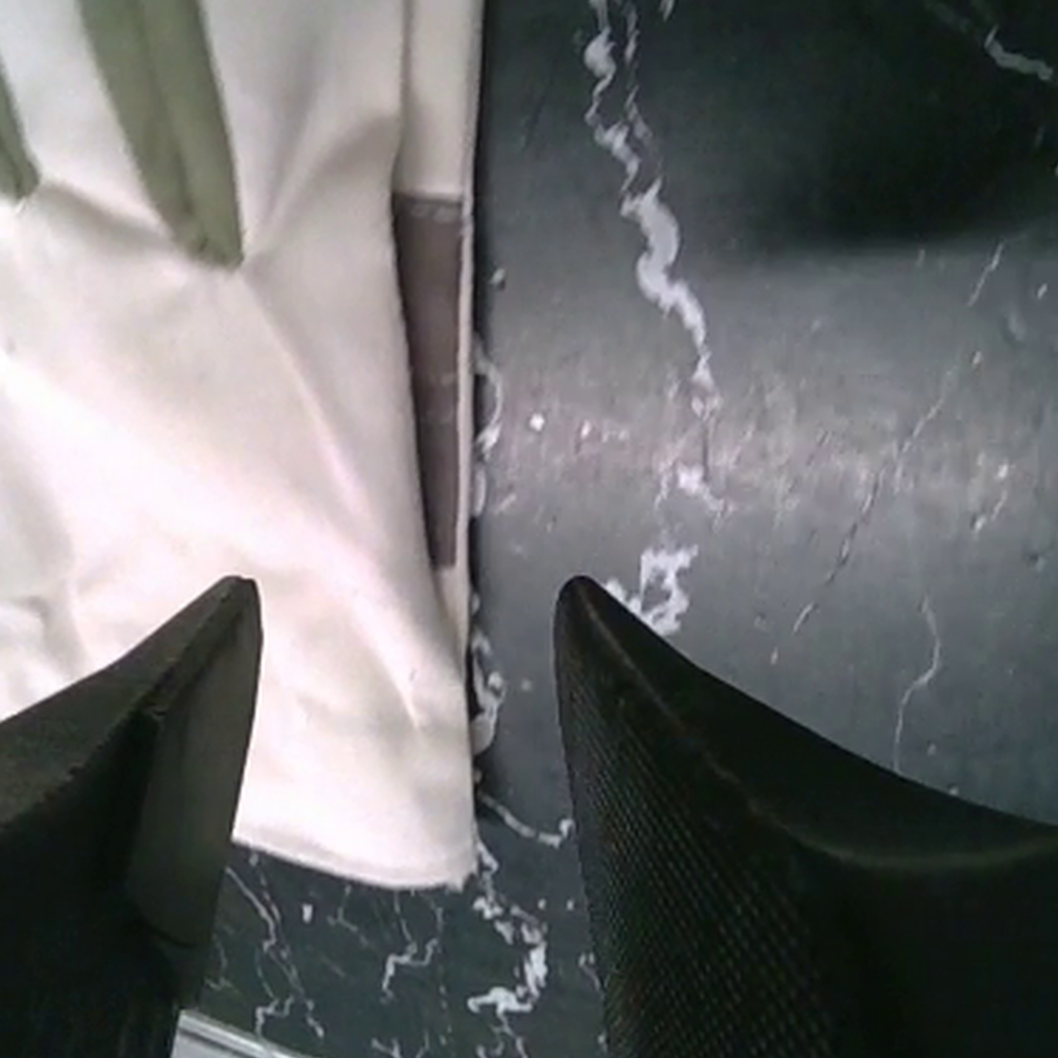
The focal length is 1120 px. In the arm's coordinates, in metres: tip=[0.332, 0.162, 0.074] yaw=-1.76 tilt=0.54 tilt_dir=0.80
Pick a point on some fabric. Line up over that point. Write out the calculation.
Fabric: pixel (63, 287)
Spot straight below the gripper: (562, 408)
Error right in the image ≈ -0.082 m
Error up in the image ≈ 0.017 m
Image right, in the arm's axes = (cos(yaw), sin(yaw)) = (cos(-1.76), sin(-1.76)) = (-0.188, -0.982)
Image up, in the arm's axes = (-sin(yaw), cos(yaw)) = (0.982, -0.188)
Move = error right × image right + error up × image up = -0.082 × (-0.188, -0.982) + 0.017 × (0.982, -0.188) = (0.032, 0.077) m
Goal = tip + move = (0.332, 0.162) + (0.032, 0.077) = (0.364, 0.239) m
Distance to move = √(0.032² + 0.077²) = 0.083 m
Lined up before the move (within 0.02 m)? 0.083 ≥ 0.02, so no
